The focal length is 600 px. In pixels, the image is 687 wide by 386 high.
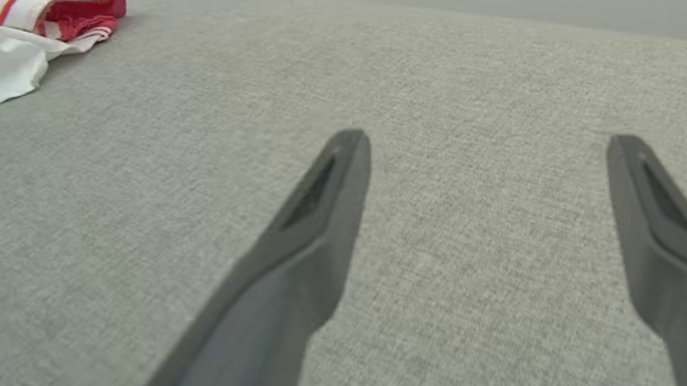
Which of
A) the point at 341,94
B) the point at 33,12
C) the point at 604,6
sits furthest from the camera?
the point at 604,6

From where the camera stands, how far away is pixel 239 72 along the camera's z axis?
13.20 inches

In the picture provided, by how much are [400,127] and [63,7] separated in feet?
0.898

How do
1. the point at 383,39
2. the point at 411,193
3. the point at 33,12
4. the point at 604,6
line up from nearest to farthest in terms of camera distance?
the point at 411,193 < the point at 383,39 < the point at 33,12 < the point at 604,6

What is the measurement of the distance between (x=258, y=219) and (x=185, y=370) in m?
0.159

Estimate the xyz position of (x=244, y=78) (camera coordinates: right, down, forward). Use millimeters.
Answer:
(-52, -61, 329)

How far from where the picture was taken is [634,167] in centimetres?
8.9

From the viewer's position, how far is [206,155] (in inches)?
10.78

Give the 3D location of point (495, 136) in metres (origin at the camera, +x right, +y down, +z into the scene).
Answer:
(0.061, -0.022, 0.234)

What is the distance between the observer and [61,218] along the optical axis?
266 millimetres

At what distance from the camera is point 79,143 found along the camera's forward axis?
0.312 metres

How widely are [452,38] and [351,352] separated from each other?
0.208 metres

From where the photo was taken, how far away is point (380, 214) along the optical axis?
0.214 meters

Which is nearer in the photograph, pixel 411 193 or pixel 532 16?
pixel 411 193

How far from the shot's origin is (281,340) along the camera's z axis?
0.078 meters

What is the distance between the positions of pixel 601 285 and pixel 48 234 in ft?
0.678

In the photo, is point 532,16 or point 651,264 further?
point 532,16

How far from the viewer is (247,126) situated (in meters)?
0.286

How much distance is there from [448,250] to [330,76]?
146 millimetres

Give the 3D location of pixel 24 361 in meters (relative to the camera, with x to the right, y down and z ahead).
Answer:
(-0.094, 0.049, 0.211)

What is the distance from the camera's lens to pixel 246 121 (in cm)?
29.0

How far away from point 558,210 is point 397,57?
149mm

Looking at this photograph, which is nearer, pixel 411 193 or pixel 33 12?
pixel 411 193
